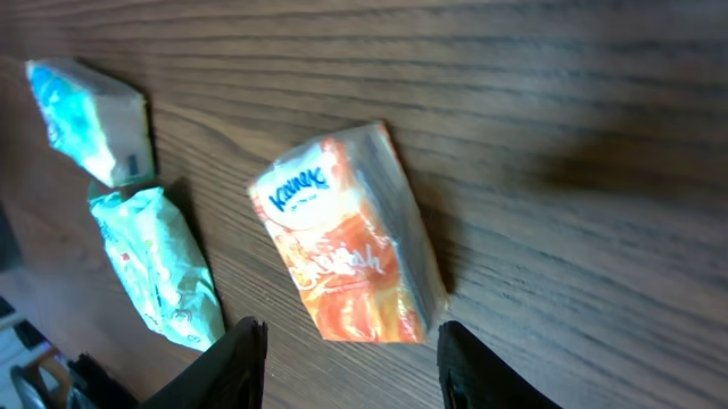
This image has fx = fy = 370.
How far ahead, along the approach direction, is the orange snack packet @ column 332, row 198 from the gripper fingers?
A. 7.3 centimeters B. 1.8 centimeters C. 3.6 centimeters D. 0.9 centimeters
C. 3.6 centimeters
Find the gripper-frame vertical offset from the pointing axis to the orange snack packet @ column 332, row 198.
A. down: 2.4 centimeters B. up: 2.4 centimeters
B. up: 2.4 centimeters
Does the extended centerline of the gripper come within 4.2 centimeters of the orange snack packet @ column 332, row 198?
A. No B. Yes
B. Yes
